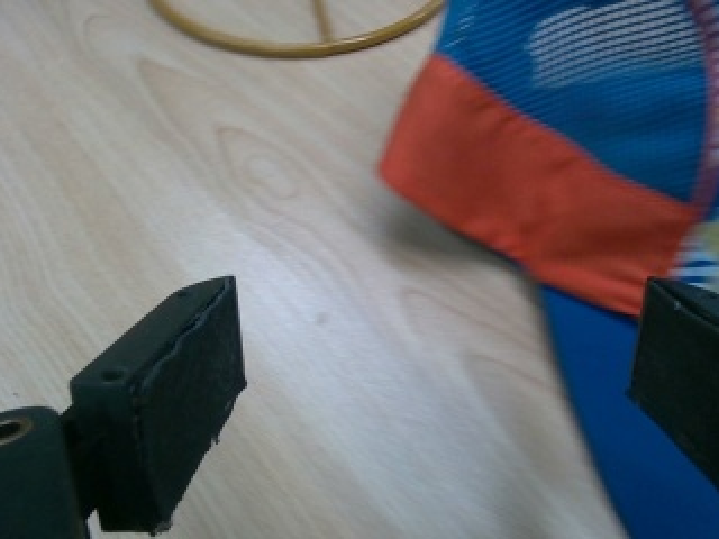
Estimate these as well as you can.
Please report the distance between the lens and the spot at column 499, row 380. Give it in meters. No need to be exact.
0.14 m from the camera.
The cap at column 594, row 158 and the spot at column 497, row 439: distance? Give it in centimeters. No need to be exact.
Straight line: 8 cm.
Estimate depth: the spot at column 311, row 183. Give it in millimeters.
Roughly 176 mm from the viewpoint.
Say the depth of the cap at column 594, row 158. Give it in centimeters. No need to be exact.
That's 13 cm.
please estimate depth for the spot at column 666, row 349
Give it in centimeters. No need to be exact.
8 cm.
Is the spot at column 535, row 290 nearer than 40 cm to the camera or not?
Yes
